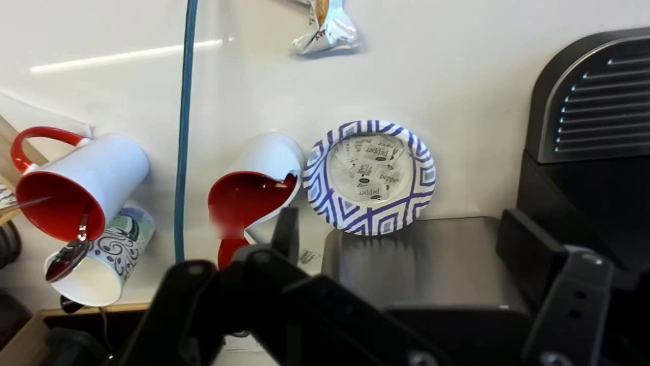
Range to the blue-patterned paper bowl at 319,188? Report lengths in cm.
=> Approximately 44.8 cm.
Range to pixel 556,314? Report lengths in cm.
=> Approximately 8.4 cm.
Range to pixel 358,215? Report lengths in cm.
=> Approximately 47.3 cm.
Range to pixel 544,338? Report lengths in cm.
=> Approximately 7.4 cm.
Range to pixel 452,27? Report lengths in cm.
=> Approximately 36.8 cm.
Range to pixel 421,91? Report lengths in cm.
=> Approximately 40.3 cm.
